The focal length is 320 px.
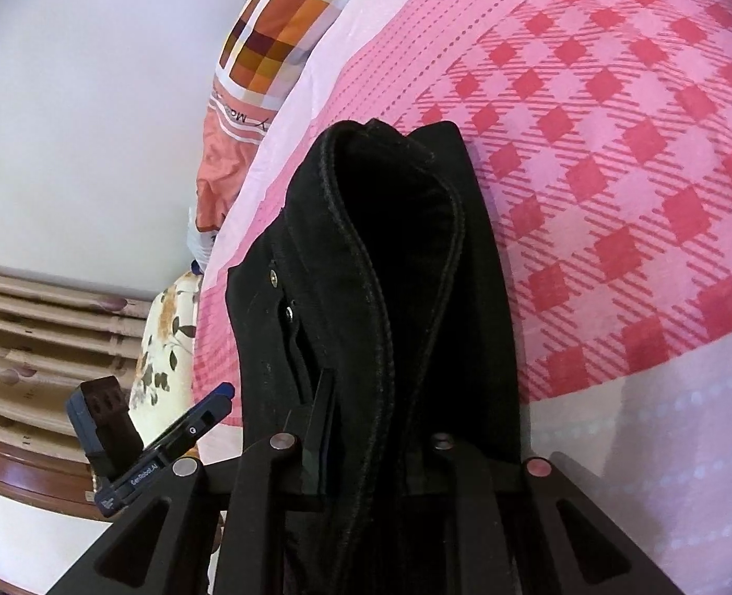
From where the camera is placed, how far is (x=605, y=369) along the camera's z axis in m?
0.072

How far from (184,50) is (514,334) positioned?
0.690 meters

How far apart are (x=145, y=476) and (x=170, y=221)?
2.831ft

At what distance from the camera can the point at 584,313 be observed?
0.264 feet

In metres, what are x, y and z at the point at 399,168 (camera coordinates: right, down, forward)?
(0.012, -0.044, 0.103)

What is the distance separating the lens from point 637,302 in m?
0.066

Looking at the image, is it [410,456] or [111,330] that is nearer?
[410,456]

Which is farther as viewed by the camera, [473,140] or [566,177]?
[473,140]

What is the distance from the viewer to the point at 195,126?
1.872 feet

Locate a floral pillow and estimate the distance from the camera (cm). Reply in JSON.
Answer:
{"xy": [166, 339], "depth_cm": 79.4}

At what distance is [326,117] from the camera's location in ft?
0.891

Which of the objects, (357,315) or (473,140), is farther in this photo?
(473,140)

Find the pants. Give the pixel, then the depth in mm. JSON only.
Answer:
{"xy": [396, 266], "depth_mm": 115}

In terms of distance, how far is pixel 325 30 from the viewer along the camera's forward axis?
0.328 meters

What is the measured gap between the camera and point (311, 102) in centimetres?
32.1

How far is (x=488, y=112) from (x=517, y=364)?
0.106 metres

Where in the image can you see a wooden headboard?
[25, 328]

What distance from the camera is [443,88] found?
5.62 inches

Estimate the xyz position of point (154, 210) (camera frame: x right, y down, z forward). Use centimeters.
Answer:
(-62.0, -25.5, 76.8)

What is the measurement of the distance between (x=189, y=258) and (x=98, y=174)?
470 millimetres
